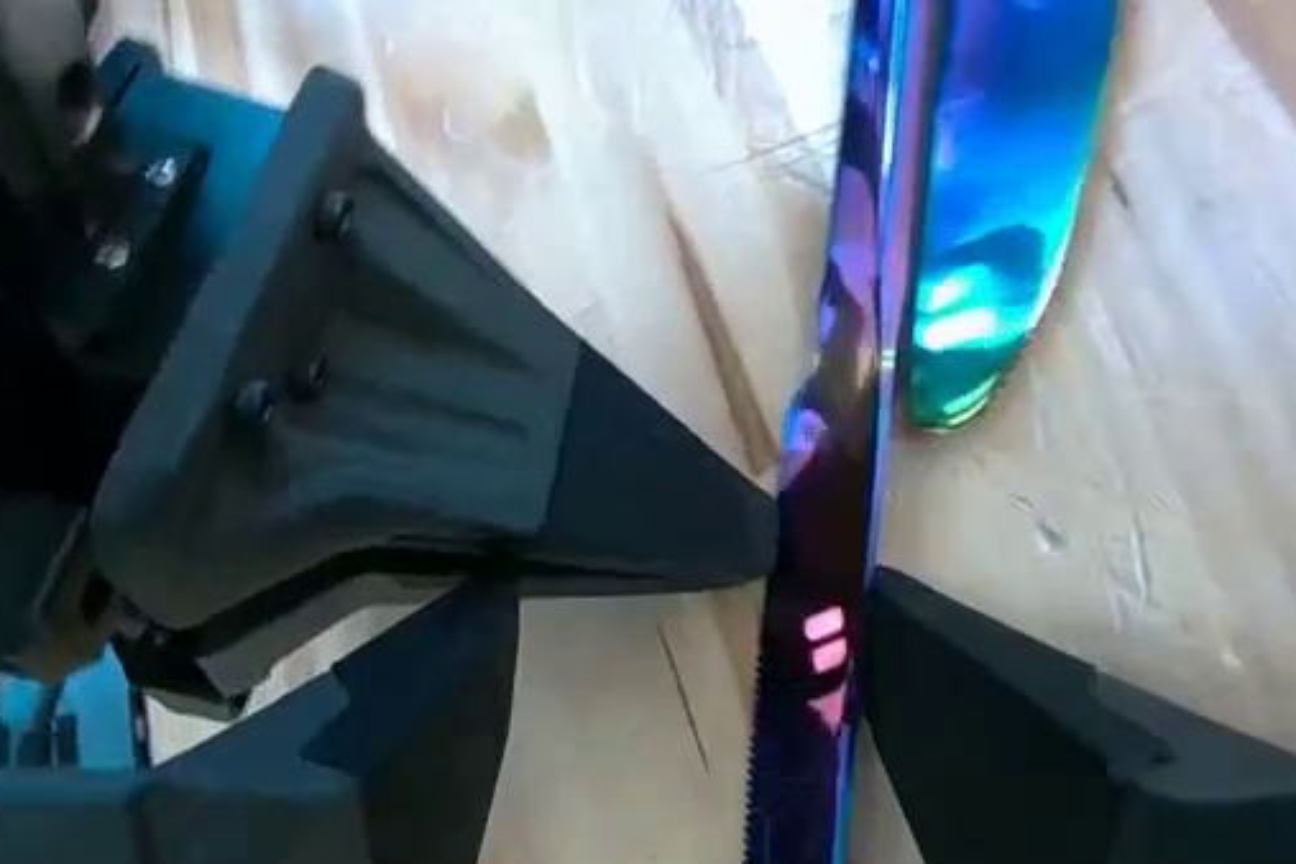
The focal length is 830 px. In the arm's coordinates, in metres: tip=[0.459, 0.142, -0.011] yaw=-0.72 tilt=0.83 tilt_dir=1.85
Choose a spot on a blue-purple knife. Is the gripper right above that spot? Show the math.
Blue-purple knife: pixel (844, 384)
Going straight down, the gripper lands at: (735, 596)
Error right in the image ≈ 0.018 m
Error up in the image ≈ 0.028 m
Image right, in the arm's axes = (cos(yaw), sin(yaw)) = (cos(-0.72), sin(-0.72)) = (0.752, -0.659)
Image up, in the arm's axes = (-sin(yaw), cos(yaw)) = (0.659, 0.752)
Move = error right × image right + error up × image up = 0.018 × (0.752, -0.659) + 0.028 × (0.659, 0.752) = (0.032, 0.009) m
Target = tip + move = (0.459, 0.142) + (0.032, 0.009) = (0.491, 0.151) m
Length of the move = √(0.032² + 0.009²) = 0.033 m
Lined up (within 0.02 m)? 0.033 ≥ 0.02, so no
